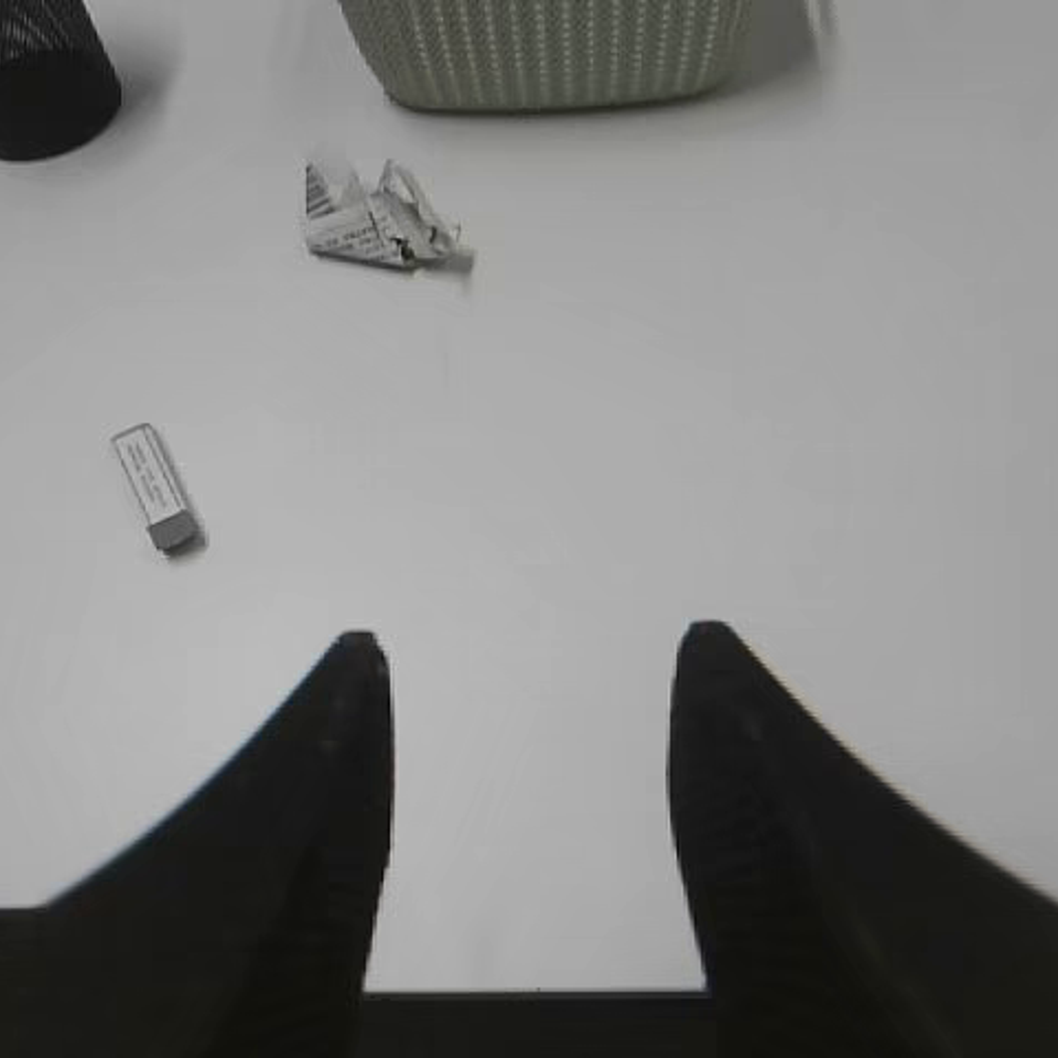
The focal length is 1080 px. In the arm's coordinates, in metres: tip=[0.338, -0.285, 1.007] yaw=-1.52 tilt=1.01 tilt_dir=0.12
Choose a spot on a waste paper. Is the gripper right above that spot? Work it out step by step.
Waste paper: at (380, 219)
Spot straight below the gripper: (604, 994)
Gap right in the image ≈ -0.080 m
Gap up in the image ≈ 0.299 m
Image right, in the arm's axes = (cos(yaw), sin(yaw)) = (cos(-1.52), sin(-1.52)) = (0.051, -0.999)
Image up, in the arm's axes = (-sin(yaw), cos(yaw)) = (0.999, 0.051)
Move = gap right × image right + gap up × image up = -0.080 × (0.051, -0.999) + 0.299 × (0.999, 0.051) = (0.295, 0.095) m
Goal = tip + move = (0.338, -0.285) + (0.295, 0.095) = (0.633, -0.190) m
Length of the move = √(0.295² + 0.095²) = 0.310 m
Lined up (within 0.02 m)? 0.310 ≥ 0.02, so no
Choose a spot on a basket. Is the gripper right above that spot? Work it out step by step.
Basket: at (563, 56)
Spot straight below the gripper: (604, 994)
Gap right in the image ≈ 0.001 m
Gap up in the image ≈ 0.357 m
Image right, in the arm's axes = (cos(yaw), sin(yaw)) = (cos(-1.52), sin(-1.52)) = (0.051, -0.999)
Image up, in the arm's axes = (-sin(yaw), cos(yaw)) = (0.999, 0.051)
Move = gap right × image right + gap up × image up = 0.001 × (0.051, -0.999) + 0.357 × (0.999, 0.051) = (0.357, 0.017) m
Goal = tip + move = (0.338, -0.285) + (0.357, 0.017) = (0.695, -0.268) m
Length of the move = √(0.357² + 0.017²) = 0.357 m
Lined up (within 0.02 m)? 0.357 ≥ 0.02, so no
